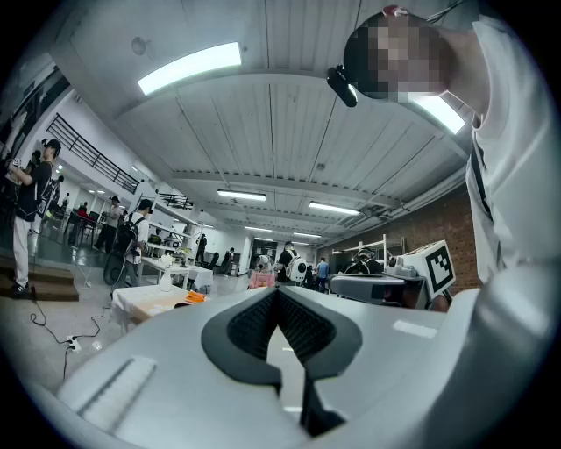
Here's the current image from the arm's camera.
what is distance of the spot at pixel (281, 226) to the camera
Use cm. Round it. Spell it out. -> Five hundred thirty-two centimetres.
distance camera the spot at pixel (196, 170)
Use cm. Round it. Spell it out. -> Two hundred seventy-eight centimetres.
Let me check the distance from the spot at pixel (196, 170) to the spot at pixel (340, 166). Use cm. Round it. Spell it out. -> Three hundred fourteen centimetres.
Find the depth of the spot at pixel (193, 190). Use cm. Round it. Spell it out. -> Three hundred eighty-three centimetres.
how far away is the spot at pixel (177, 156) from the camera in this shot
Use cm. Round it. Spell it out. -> Two hundred thirty centimetres.
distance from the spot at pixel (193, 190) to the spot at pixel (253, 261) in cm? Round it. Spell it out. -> Three hundred fifty-two centimetres.
